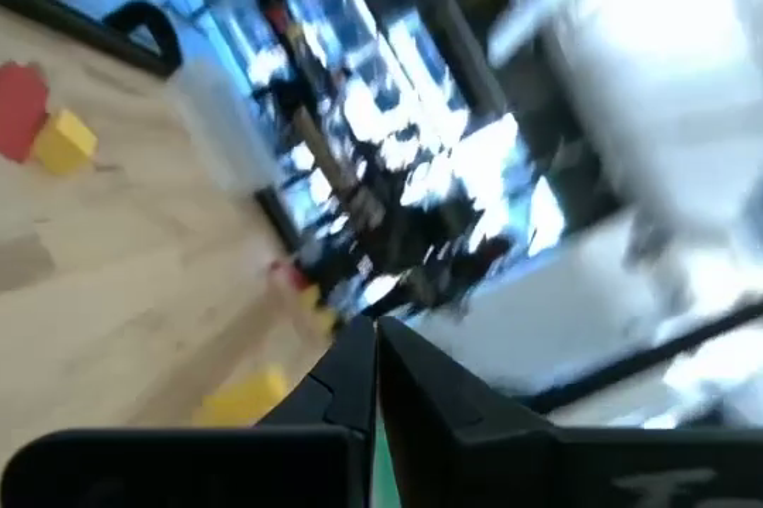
the red block seen at 14,91 forward separation from the jaw tips along the gripper's axis (cm) = 22.1
the yellow cube seen at 65,143 distance to camera (cm) = 31.4
fingertip centering move for the red block seen at 14,91 (cm; positive means right and up) = [-22.0, +5.7]
side offset from the fingertips to the yellow cube seen at 65,143 (cm; count right as positive) = -19.5
